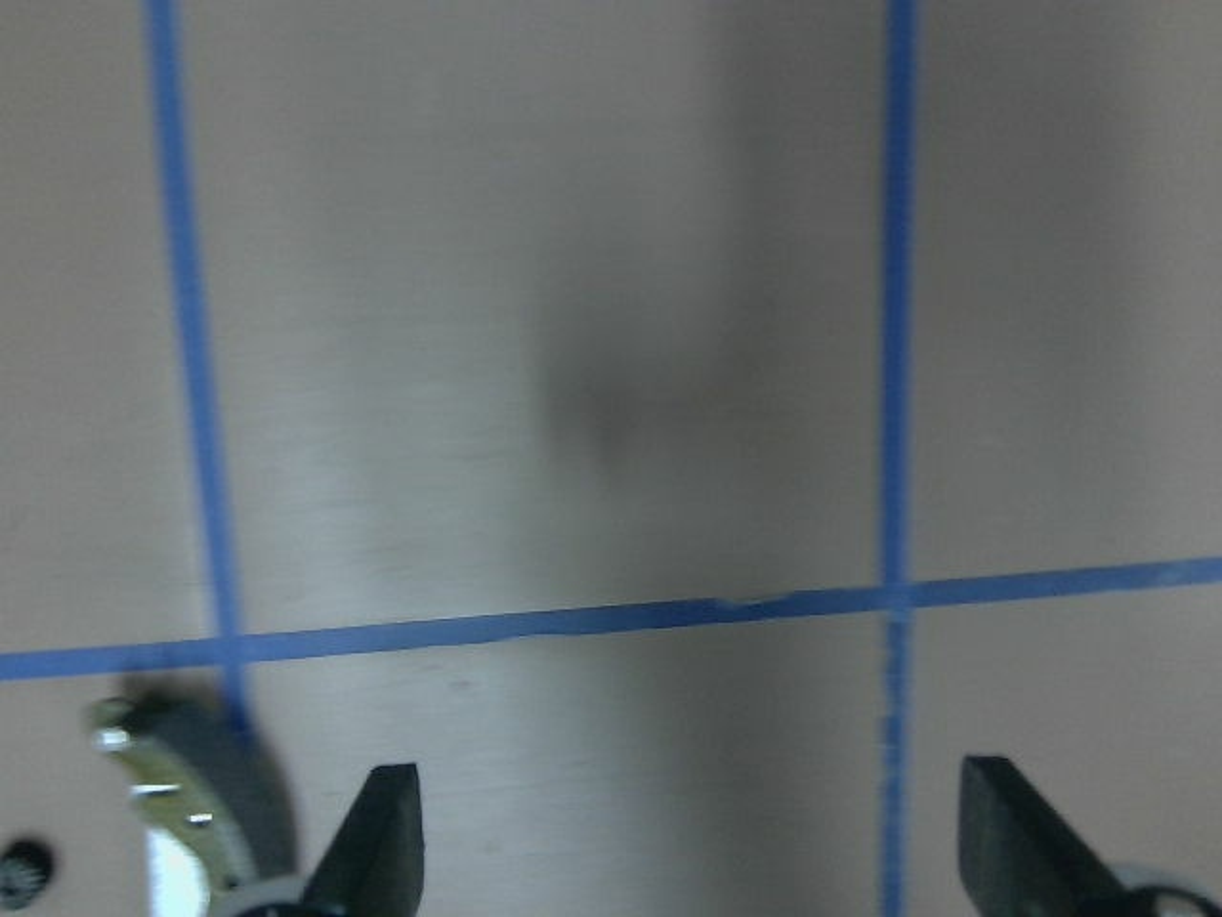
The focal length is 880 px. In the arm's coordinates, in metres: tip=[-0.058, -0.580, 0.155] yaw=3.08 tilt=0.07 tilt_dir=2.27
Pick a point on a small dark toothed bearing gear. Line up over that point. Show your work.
Small dark toothed bearing gear: pixel (27, 860)
Where the gripper would land: (630, 555)
Gap right in the picture ≈ -0.220 m
Gap up in the picture ≈ -0.109 m
Picture right, in the arm's axes = (cos(yaw), sin(yaw)) = (cos(3.08), sin(3.08)) = (-0.998, 0.062)
Picture up, in the arm's axes = (-sin(yaw), cos(yaw)) = (-0.062, -0.998)
Move = gap right × picture right + gap up × picture up = -0.220 × (-0.998, 0.062) + (-0.109) × (-0.062, -0.998) = (0.226, 0.095) m
Target = tip + move = (-0.058, -0.580) + (0.226, 0.095) = (0.168, -0.485) m
Distance to move = √(0.226² + 0.095²) = 0.245 m
Lined up to begin with (within 0.02 m)? 0.245 ≥ 0.02, so no
